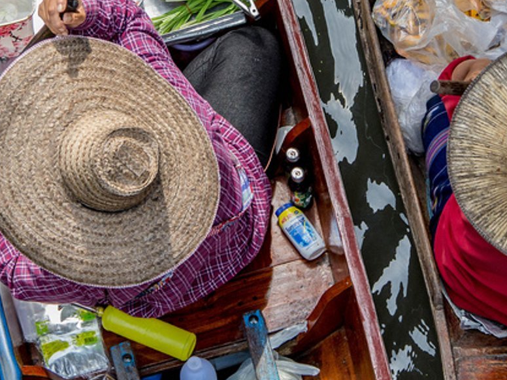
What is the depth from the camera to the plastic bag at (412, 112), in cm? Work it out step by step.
Edges: (421, 66), (405, 146)
Physical size across the view: about 32.6 cm
Size in pixels = sqrt((421 - 405)^2 + (146 - 66)^2) = 82 px
Focal length: about 850 px
Depth = focal length * physical size / size in pixels = 850 * 32.6 / 82 = 337.9 cm
